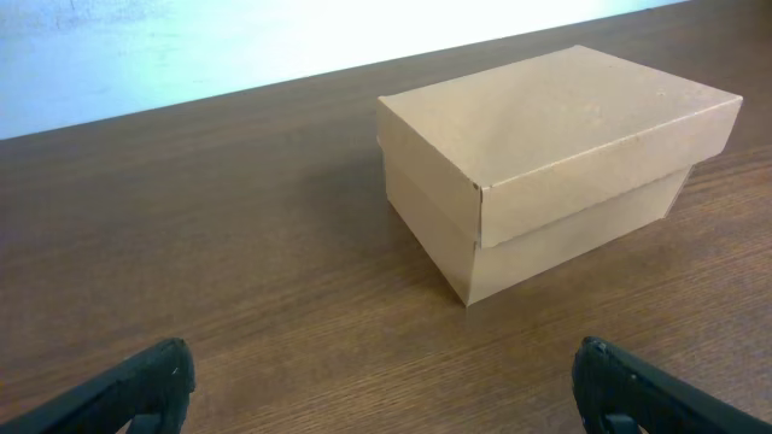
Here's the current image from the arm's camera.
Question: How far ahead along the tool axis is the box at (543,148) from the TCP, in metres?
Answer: 0.146 metres

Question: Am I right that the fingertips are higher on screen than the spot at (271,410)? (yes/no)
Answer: Yes

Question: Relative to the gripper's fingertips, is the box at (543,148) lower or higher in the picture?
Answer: Higher

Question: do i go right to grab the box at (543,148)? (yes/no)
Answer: Yes

